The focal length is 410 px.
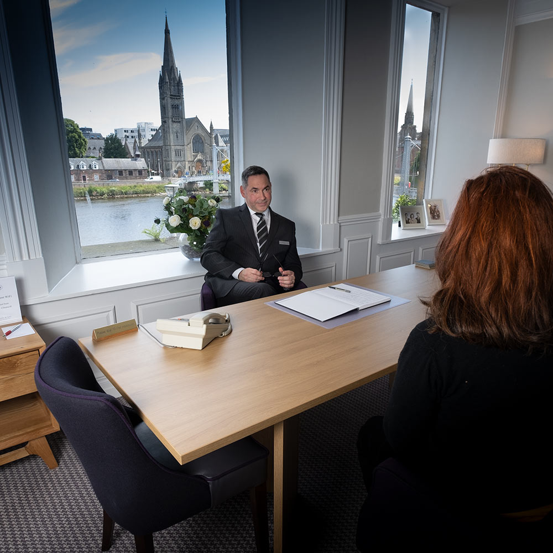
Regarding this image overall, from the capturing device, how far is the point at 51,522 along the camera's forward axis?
175 cm

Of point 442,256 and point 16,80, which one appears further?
point 16,80

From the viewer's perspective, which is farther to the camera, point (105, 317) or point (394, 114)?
point (394, 114)

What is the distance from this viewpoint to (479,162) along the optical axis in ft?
14.9

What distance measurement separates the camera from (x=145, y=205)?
3.27 meters

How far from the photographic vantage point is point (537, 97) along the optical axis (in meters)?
4.16

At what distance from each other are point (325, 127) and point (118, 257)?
1.90 m

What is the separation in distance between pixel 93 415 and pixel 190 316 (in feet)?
2.55

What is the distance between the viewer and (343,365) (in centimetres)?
143

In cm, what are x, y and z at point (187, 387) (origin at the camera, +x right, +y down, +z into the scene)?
(-27, 34, 127)

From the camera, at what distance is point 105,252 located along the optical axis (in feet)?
10.2

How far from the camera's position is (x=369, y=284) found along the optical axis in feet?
7.73

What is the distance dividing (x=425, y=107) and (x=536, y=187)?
4.23 metres

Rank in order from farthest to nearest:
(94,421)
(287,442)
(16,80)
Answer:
(16,80), (287,442), (94,421)

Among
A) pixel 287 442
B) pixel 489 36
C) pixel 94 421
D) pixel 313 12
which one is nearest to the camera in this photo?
pixel 94 421

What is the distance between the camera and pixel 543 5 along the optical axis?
12.8ft

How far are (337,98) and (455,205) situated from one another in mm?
2465

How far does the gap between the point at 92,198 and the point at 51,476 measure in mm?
1851

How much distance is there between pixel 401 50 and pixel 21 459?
4.01 metres

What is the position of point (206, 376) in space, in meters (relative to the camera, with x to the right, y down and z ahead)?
(-0.23, 0.33, 1.34)

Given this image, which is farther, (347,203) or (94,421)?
(347,203)

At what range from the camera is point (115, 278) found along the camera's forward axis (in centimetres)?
268

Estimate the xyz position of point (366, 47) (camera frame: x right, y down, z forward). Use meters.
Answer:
(0.72, -1.84, 3.31)
